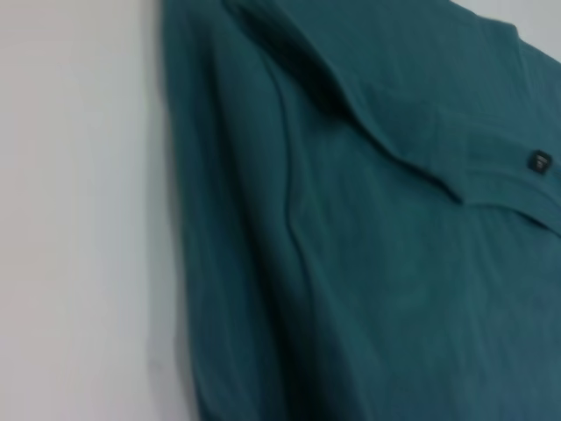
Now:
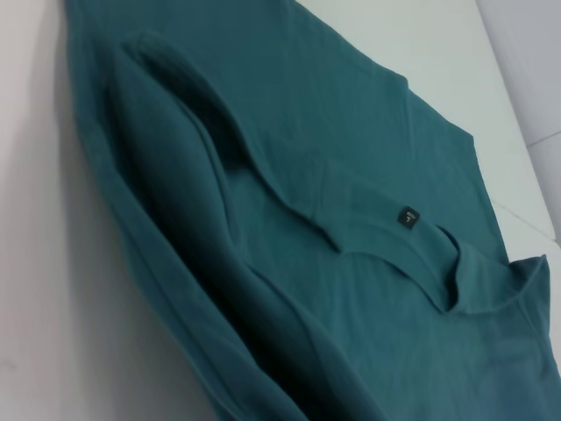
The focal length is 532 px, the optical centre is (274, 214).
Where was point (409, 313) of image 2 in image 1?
[552, 266]
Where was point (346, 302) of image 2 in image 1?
[477, 255]
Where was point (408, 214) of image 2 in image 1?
[539, 158]
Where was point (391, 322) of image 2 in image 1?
[532, 276]
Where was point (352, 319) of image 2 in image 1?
[487, 274]
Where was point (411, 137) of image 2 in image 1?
[527, 81]
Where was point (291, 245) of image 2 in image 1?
[407, 197]
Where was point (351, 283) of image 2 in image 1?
[480, 236]
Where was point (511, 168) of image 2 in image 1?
out of view
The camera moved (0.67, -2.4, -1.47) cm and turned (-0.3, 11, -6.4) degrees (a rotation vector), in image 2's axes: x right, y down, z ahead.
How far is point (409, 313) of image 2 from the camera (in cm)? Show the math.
In image 1: (552, 266)
Lens distortion: small
Corrected for the turn = (552, 266) rotated by (0.3, -11, 6.4) degrees = (426, 282)
Shift in y = 282 - 313 = -31 px
Pixels from centre = 282 - 214 = 68 px
Depth = (focal length · move down - pixels from centre · move ahead) / shift = (532 · (-2.4) - 68 · (-1.47)) / (-31) = (-1276.8 - (-99.96)) / (-31) = -1176.84 / (-31) = 38.0 cm
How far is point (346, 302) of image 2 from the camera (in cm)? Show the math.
In image 1: (477, 255)
Lens distortion: small
Corrected for the turn = (477, 255) rotated by (0.3, -11, 6.4) degrees = (362, 266)
Shift in y = 266 - 302 = -36 px
Pixels from centre = 266 - 214 = 52 px
Depth = (focal length · move down - pixels from centre · move ahead) / shift = (532 · (-2.4) - 52 · (-1.47)) / (-36) = (-1276.8 - (-76.44)) / (-36) = -1200.36 / (-36) = 33.3 cm
